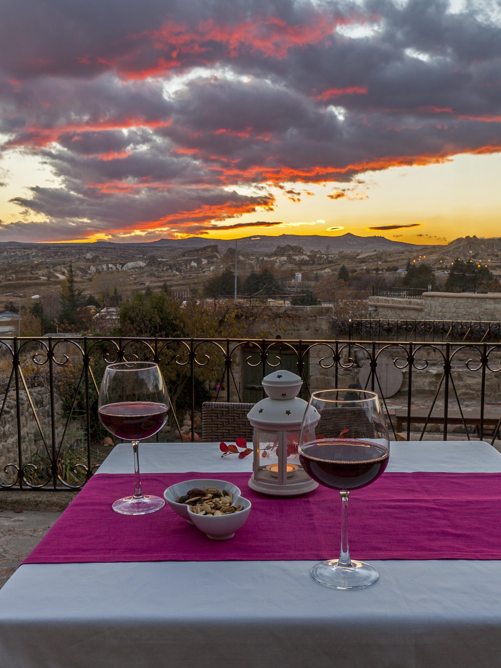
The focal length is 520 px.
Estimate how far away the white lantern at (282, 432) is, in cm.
100.0
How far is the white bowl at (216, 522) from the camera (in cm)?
81.3
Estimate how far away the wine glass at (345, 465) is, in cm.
70.9
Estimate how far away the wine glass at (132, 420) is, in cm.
97.3
